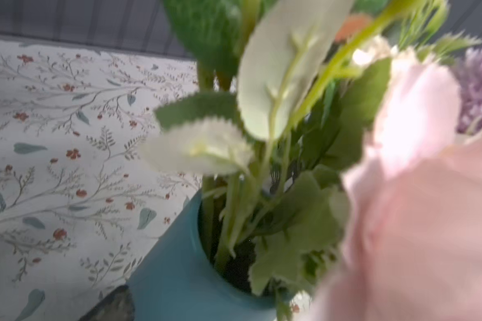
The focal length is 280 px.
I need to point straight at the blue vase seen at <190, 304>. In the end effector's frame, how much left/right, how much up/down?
3.5 centimeters left / 3.2 centimeters down.
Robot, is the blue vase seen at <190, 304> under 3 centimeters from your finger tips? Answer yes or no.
No.
